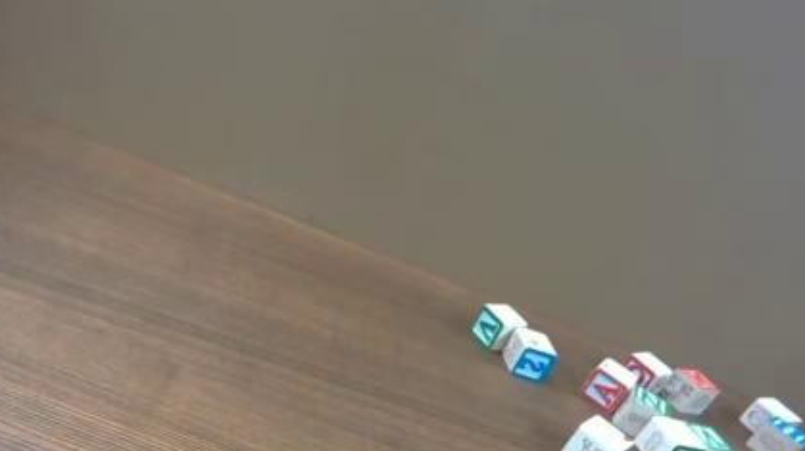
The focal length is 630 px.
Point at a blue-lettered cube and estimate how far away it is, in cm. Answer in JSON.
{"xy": [529, 354], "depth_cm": 50.9}
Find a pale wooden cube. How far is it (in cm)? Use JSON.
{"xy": [596, 446], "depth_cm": 42.3}
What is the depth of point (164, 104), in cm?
61.1
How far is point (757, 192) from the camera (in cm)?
55.8
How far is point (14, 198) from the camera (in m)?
0.49
